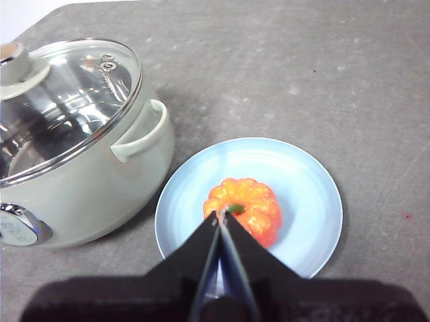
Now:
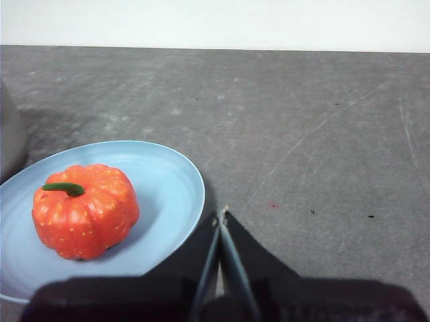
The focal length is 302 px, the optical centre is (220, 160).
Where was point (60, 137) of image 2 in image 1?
[193, 123]
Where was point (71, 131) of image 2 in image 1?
[200, 115]
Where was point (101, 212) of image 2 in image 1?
[260, 229]
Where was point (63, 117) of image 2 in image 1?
[190, 98]
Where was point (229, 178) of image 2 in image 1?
[359, 179]
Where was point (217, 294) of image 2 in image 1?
hidden
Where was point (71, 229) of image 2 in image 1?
hidden
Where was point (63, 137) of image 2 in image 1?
[196, 123]
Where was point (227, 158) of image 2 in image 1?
[355, 154]
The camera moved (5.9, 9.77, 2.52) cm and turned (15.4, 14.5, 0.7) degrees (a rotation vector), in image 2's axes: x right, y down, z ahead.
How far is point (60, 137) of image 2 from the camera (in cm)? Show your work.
In image 1: (193, 123)
Lens distortion: small
With the camera's turn undone = (193, 123) rotated by (-15.4, -14.5, -0.7) degrees = (112, 206)
Shift in y = 206 − 137 = 69 px
Pixels from centre = 206 − 160 = 46 px
Depth = (focal length × move down − pixels from centre × move ahead) / shift = (302 × 9.77 − 46 × 2.52) / 69 = (2950.54 − 115.92) / 69 = 2834.62 / 69 = 41.1 cm
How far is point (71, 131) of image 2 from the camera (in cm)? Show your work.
In image 1: (200, 115)
Lens distortion: small
With the camera's turn undone = (200, 115) rotated by (-15.4, -14.5, -0.7) degrees = (120, 198)
Shift in y = 198 − 131 = 67 px
Pixels from centre = 198 − 160 = 38 px
Depth = (focal length × move down − pixels from centre × move ahead) / shift = (302 × 9.77 − 38 × 2.52) / 67 = (2950.54 − 95.76) / 67 = 2854.78 / 67 = 42.6 cm
